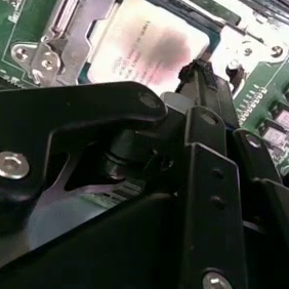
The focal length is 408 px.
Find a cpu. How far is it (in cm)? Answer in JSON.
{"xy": [140, 48], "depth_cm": 16.6}
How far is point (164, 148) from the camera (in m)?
0.114
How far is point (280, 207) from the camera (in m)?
0.095
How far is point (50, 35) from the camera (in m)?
0.166
